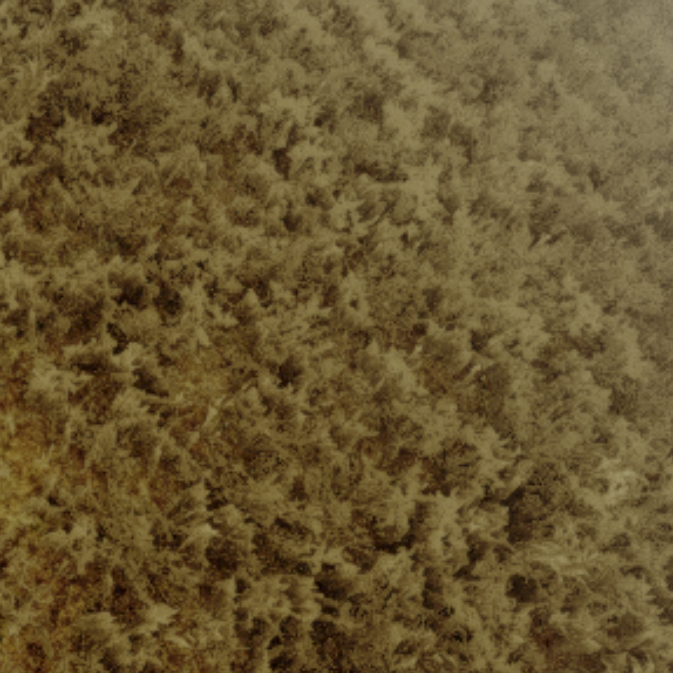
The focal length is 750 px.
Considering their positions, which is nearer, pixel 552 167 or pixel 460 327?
pixel 460 327

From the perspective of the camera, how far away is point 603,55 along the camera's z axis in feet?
33.6

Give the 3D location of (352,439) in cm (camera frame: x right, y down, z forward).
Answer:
(7, 74, 610)

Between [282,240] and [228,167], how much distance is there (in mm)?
1108

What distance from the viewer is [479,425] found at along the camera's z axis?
23.0 ft

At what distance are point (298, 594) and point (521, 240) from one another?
399cm

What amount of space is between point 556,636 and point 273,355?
9.82 ft

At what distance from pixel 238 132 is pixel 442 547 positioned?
390 centimetres

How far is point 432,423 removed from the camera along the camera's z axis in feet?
20.9

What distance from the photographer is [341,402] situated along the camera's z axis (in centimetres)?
643

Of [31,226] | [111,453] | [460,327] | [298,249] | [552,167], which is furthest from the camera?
[552,167]

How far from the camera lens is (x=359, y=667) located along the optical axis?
547 centimetres

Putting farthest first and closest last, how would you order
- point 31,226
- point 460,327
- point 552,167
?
1. point 552,167
2. point 460,327
3. point 31,226

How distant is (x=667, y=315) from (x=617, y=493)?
8.54 ft

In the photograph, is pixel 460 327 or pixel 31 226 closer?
pixel 31 226

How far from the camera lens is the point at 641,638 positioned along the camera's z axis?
21.9 ft

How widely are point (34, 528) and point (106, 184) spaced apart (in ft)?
9.11

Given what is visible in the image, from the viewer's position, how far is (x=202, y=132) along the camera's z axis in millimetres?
6245

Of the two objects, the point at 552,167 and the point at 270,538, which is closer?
the point at 270,538

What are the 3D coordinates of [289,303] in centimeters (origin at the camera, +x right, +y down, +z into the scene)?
(-40, -28, 609)

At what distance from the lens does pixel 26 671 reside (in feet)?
14.8

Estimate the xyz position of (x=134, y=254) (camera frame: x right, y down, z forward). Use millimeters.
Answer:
(-1638, -662, 5897)

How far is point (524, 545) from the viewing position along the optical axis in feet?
21.1
